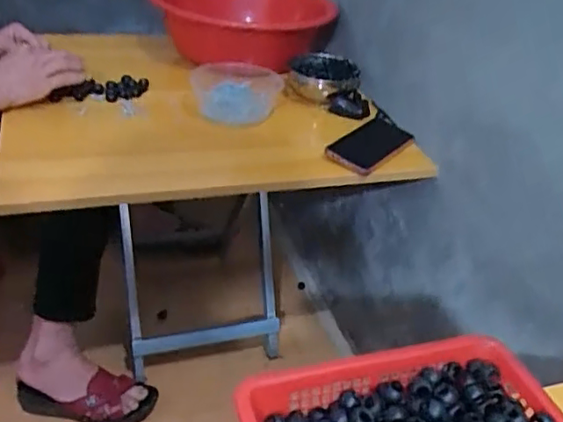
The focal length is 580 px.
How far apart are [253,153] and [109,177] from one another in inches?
7.95

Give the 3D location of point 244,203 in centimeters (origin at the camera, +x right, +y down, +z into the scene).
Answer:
(-8.2, -1.8, 129.5)

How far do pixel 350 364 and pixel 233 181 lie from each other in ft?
1.215

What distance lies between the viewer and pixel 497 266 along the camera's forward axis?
75.6cm

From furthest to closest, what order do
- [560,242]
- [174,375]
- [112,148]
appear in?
[174,375]
[112,148]
[560,242]

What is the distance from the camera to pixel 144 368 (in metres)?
1.066

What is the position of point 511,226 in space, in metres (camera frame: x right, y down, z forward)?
(0.306, 0.021, 0.771)

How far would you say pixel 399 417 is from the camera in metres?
0.397

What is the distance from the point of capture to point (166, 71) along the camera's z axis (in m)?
0.984

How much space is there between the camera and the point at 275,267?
1390 millimetres

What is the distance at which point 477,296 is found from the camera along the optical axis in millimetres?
818

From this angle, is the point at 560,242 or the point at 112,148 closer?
the point at 560,242

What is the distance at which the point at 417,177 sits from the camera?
85.3cm

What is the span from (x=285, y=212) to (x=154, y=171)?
24.83 inches

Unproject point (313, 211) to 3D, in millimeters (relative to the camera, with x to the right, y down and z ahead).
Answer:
(70, 2, 1278)

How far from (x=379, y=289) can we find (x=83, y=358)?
543mm

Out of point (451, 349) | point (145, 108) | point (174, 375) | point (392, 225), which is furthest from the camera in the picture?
point (174, 375)

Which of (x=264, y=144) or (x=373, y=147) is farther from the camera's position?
(x=373, y=147)

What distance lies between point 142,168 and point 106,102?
0.561 feet

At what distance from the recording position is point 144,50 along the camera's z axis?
40.49 inches

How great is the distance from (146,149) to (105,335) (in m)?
0.632

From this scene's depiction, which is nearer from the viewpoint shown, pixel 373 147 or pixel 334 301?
pixel 373 147

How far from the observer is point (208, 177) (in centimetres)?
74.3
